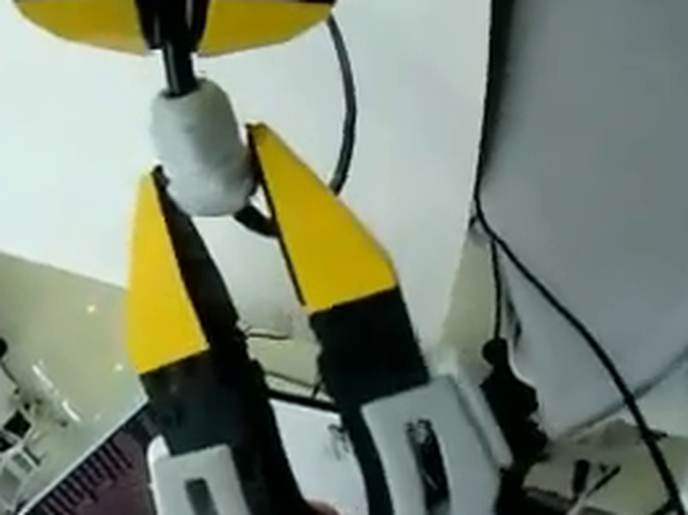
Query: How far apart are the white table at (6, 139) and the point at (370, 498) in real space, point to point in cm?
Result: Approximately 70.9 centimetres.
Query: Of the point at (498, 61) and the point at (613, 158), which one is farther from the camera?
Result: It's the point at (498, 61).
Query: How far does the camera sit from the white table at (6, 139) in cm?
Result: The white table at (6, 139) sits about 62.6 centimetres away.
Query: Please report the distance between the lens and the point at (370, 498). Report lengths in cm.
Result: 12.4 centimetres from the camera.
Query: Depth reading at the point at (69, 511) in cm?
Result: Somewhere near 53.5 centimetres.
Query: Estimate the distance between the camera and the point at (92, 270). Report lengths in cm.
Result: Looks like 78.0 centimetres.
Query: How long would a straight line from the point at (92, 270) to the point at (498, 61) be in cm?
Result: Estimated: 65.5 centimetres.
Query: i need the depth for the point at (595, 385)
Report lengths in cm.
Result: About 28.5 centimetres from the camera.
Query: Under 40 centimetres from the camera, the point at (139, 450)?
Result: no
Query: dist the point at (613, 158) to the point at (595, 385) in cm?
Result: About 12.2 centimetres, straight-line.
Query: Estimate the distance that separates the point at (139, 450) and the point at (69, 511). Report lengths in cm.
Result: Approximately 11.6 centimetres.
